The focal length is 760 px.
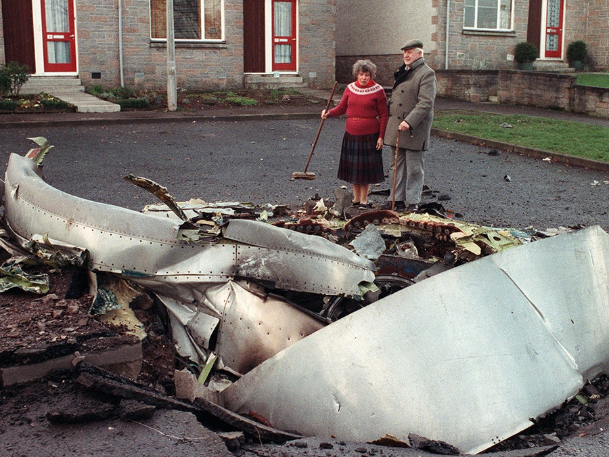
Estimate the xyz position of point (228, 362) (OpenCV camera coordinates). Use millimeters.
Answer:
(-449, 790, 4470)

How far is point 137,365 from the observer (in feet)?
13.9

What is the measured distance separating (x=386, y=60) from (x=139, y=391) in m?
25.3

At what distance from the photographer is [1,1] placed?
66.6 feet

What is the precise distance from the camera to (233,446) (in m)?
3.55

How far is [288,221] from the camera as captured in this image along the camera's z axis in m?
6.79

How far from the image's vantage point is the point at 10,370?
12.9 ft

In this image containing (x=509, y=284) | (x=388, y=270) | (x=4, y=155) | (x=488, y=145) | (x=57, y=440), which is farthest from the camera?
(x=488, y=145)

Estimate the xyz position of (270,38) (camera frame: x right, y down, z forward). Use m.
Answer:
(-1.11, -6.17, 24.57)

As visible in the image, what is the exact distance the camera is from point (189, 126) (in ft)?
55.6

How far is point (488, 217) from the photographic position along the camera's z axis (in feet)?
29.2

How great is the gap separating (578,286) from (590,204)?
18.9ft

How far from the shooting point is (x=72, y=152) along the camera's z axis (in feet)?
43.3

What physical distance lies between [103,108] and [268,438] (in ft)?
53.4

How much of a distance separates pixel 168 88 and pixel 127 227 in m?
15.3

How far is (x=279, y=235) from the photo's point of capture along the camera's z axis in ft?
15.1

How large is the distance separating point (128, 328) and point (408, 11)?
24.0 meters

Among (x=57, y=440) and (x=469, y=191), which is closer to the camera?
(x=57, y=440)

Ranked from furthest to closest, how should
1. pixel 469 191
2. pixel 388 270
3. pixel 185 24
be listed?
pixel 185 24 > pixel 469 191 > pixel 388 270

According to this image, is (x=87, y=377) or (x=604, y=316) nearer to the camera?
(x=87, y=377)

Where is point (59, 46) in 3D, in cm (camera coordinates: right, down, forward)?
(-688, -511, 2141)

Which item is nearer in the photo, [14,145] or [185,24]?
[14,145]

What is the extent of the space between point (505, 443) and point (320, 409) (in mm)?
990
